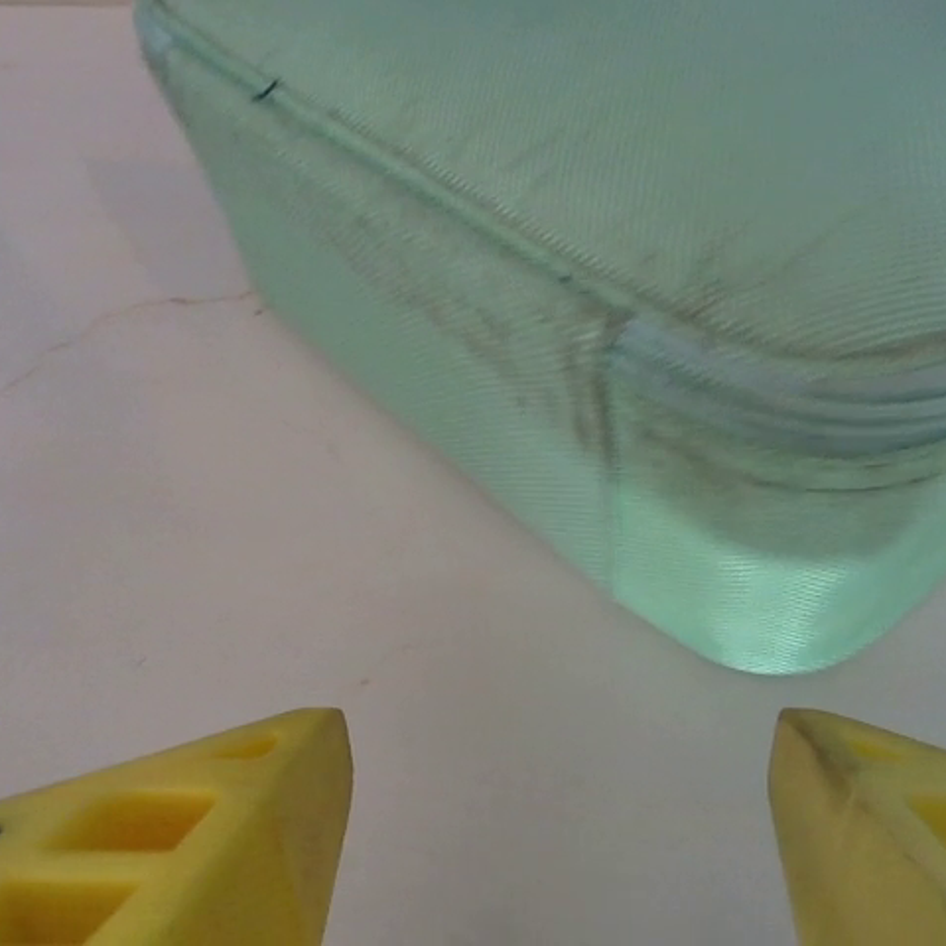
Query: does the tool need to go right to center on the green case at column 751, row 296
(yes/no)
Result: yes
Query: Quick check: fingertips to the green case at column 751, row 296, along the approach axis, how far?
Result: 4.5 cm ahead.
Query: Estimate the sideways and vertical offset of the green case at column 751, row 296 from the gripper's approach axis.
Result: Go 2.8 cm right and 4.4 cm up.
